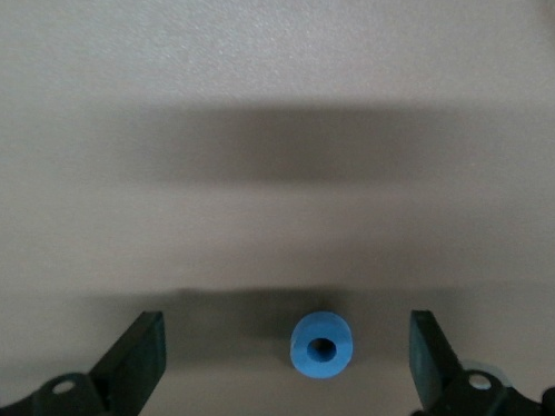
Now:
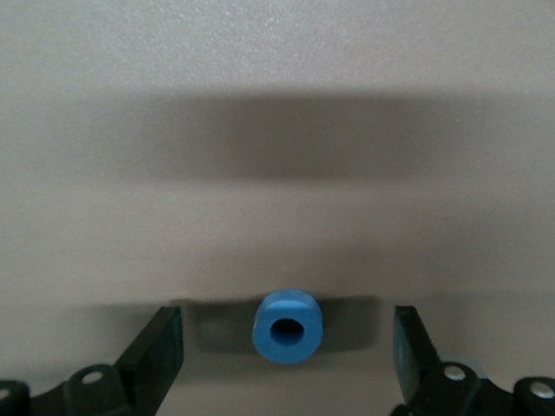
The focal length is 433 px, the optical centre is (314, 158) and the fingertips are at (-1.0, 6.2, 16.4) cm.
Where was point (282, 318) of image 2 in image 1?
[317, 338]
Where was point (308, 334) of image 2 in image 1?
[340, 351]
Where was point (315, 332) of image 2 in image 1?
[345, 349]
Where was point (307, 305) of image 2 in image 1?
[339, 326]
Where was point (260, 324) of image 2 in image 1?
[298, 343]
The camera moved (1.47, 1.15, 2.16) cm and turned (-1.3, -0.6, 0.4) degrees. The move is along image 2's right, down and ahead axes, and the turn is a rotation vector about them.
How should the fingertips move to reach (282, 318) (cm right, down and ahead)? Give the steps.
Match in image 1: (317, 338)
Lens distortion: small
Without the rotation = (317, 338) rotated by (1.3, 0.6, -0.4) degrees = (323, 327)
Disparity in x = 323 - 282 = 41 px
Pixels from centre = 323 - 314 = 9 px
Depth = (focal length × move right - pixels from centre × move ahead) / disparity = (433 × 1.47 - 9 × 2.16) / 41 = (636.51 - 19.44) / 41 = 617.07 / 41 = 15.1 cm
Right of the camera = (x - centre x) × depth / focal length = (282 - 314) × 15.1 / 433 = -1.1 cm
Down from the camera = (y - centre y) × depth / focal length = (318 - 158) × 15.1 / 433 = 5.6 cm
From the fingertips = (right, down, depth) - fingertips = (-1.1, 5.6, 15.1) - (-1.0, 6.2, 16.4) = (-0.1, -0.6, -1.3) cm
Between the fingers? yes
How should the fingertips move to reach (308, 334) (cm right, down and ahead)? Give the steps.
Match in image 1: (340, 351)
Lens distortion: small
Without the rotation = (340, 351) rotated by (1.3, 0.6, -0.4) degrees = (346, 339)
Disparity in x = 346 - 308 = 38 px
Pixels from centre = 346 - 314 = 32 px
Depth = (focal length × move right - pixels from centre × move ahead) / disparity = (433 × 1.47 - 32 × 2.16) / 38 = (636.51 - 69.12) / 38 = 567.39 / 38 = 14.9 cm
Right of the camera = (x - centre x) × depth / focal length = (308 - 314) × 14.9 / 433 = -0.2 cm
Down from the camera = (y - centre y) × depth / focal length = (334 - 158) × 14.9 / 433 = 6.1 cm
From the fingertips = (right, down, depth) - fingertips = (-0.2, 6.1, 14.9) - (-1.0, 6.2, 16.4) = (0.8, -0.1, -1.5) cm
Between the fingers? yes
